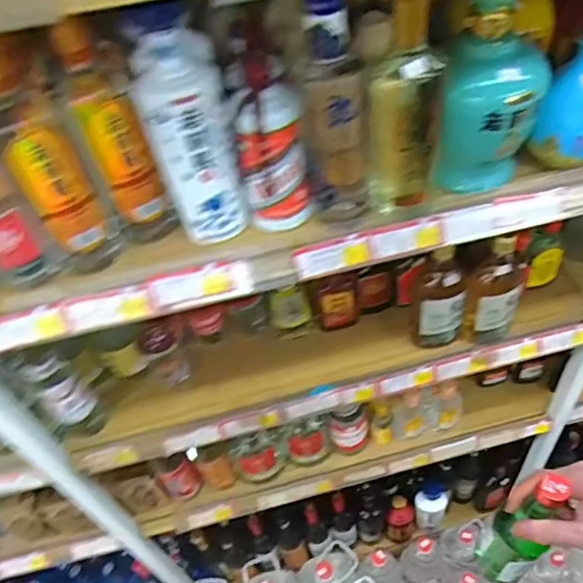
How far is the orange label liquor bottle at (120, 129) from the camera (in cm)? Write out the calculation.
Edge pixels: (60, 22), (159, 238)
Physical size ~ 25.9 cm
Size in pixels = sqrt((159 - 60)**2 + (238 - 22)**2) = 238 px
Focal length ~ 550 px
Depth = focal length * physical size / size in pixels = 550 * 25.9 / 238 = 59.9 cm
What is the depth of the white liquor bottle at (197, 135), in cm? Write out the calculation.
Edge pixels: (164, 30), (208, 244)
Physical size ~ 23.5 cm
Size in pixels = sqrt((208 - 164)**2 + (244 - 30)**2) = 218 px
Depth = focal length * physical size / size in pixels = 550 * 23.5 / 218 = 59.3 cm
